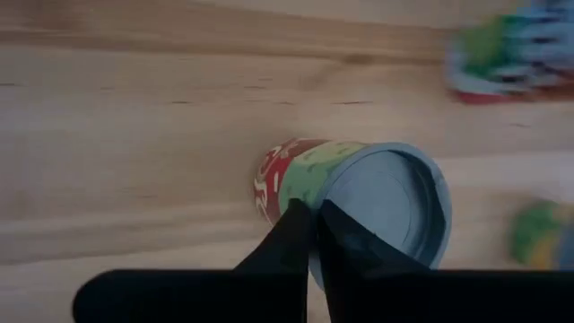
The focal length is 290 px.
1. camera to the surface at (256, 131) distance pls
Measure in centimeters.
~18.1 cm
2. camera to the surface at (364, 91) distance pls
Measure in centimeters.
~19.6 cm
3. camera to the surface at (91, 58) distance pls
Measure in centimeters.
~15.1 cm
4. camera to the surface at (107, 57) distance pls
Measure in centimeters.
~15.3 cm
5. camera to the surface at (201, 201) distance pls
Measure in centimeters.
~18.0 cm
